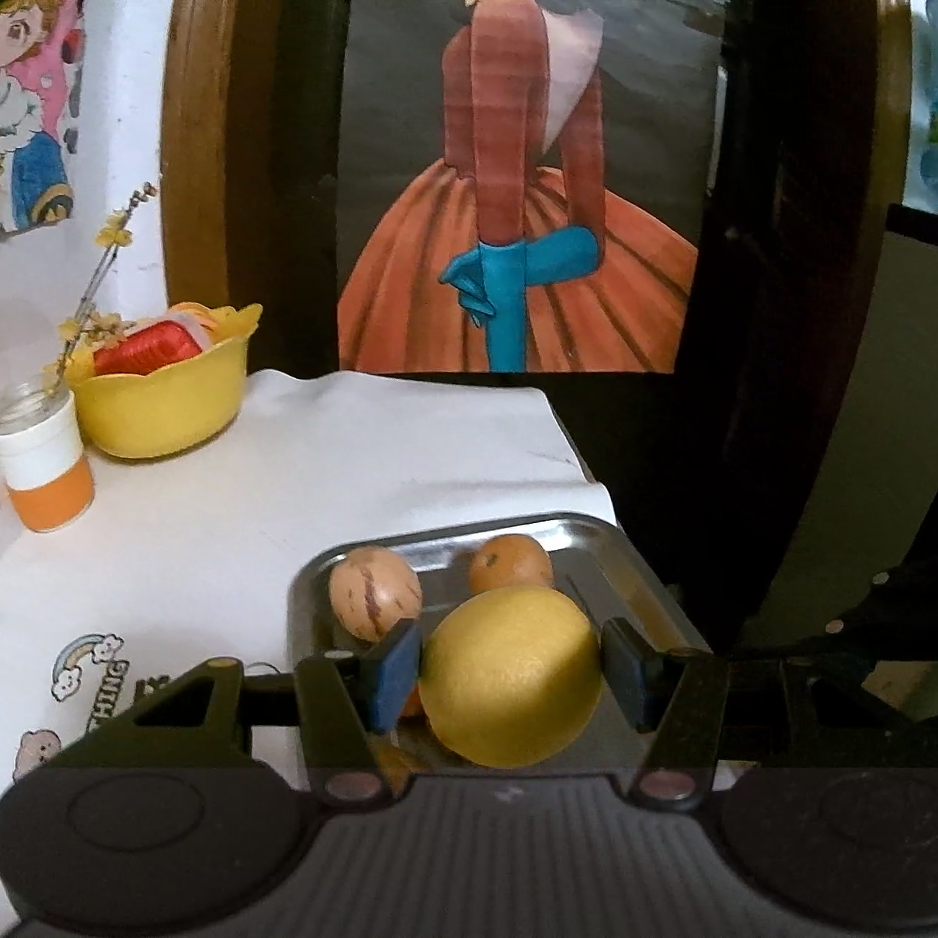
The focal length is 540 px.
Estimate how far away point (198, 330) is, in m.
0.375
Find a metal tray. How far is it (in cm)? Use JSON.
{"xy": [599, 568], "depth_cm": 33.4}
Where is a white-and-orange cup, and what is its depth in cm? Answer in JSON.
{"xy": [50, 457], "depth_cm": 28.7}
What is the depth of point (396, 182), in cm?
66.4
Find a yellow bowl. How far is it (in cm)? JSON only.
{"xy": [167, 412], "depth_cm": 36.7}
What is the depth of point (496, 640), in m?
0.146
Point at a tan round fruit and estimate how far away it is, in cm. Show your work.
Position in the image: (511, 558)
Opposite edges: (470, 566), (550, 558)
Size in pixels = sqrt((550 - 470)^2 + (566 - 558)^2) = 80 px
Physical size ≈ 4.3 cm
Distance = focal length * physical size / size in pixels = 540 * 4.3 / 80 = 29.0 cm
